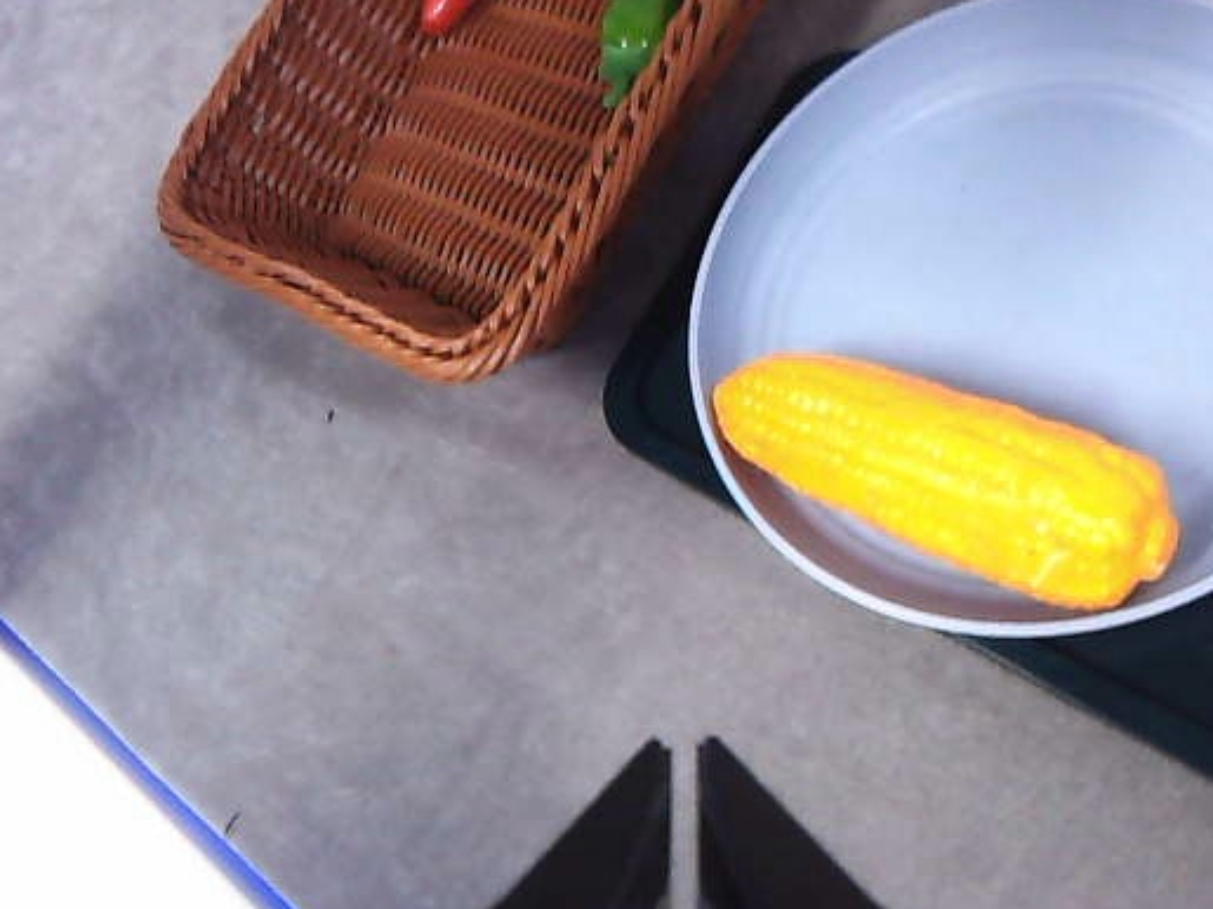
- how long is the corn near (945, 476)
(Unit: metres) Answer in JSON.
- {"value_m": 0.135}
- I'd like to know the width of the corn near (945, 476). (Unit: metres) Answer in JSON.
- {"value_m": 0.045}
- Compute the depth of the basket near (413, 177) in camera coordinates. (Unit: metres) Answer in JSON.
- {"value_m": 0.436}
